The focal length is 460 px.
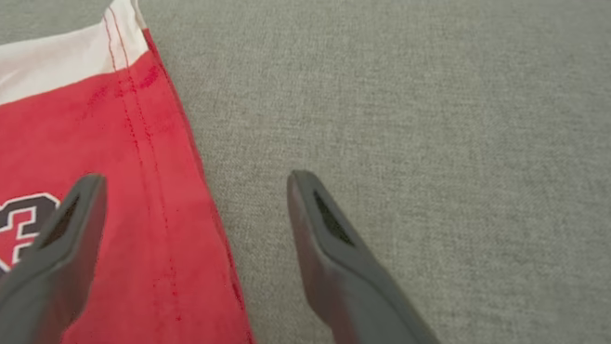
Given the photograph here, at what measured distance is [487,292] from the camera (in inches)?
4.77

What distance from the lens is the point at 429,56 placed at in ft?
0.577

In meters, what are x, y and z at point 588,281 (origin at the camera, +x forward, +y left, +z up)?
(0.124, -0.067, -0.026)

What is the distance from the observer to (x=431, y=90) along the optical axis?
0.164m

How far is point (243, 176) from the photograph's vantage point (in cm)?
14.3

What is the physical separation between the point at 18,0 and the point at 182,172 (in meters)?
0.174

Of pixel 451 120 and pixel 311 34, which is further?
pixel 311 34

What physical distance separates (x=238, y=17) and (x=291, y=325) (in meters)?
0.136

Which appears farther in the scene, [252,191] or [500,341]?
[252,191]

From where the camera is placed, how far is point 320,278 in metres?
0.088

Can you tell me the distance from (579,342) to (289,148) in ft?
0.289

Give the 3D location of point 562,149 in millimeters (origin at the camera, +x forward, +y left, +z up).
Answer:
(148, -73, 7)

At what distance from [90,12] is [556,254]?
219 mm

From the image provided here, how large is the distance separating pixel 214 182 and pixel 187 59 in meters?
0.065

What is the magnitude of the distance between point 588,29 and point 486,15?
0.034m

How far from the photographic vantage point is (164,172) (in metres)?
0.142

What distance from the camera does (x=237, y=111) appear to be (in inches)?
6.32

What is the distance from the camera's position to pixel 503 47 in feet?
0.585

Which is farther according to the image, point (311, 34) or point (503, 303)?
point (311, 34)

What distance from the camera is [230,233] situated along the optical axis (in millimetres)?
134

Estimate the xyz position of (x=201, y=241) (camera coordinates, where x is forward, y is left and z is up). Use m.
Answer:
(0.128, 0.029, -0.020)

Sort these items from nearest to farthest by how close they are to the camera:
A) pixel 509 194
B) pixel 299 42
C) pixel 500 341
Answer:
pixel 500 341
pixel 509 194
pixel 299 42

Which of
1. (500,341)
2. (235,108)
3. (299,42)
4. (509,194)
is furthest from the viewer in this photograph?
(299,42)
